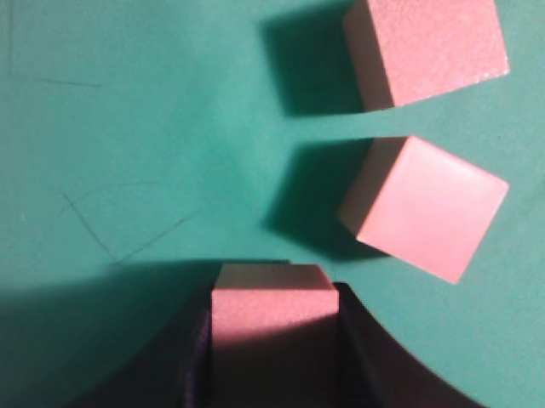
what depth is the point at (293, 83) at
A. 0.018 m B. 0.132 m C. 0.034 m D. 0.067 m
B
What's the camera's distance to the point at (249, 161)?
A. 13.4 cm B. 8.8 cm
A
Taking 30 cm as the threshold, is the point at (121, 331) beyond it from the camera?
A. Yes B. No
B
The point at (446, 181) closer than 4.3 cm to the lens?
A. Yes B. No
B
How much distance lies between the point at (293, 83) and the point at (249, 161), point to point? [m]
0.028 m.
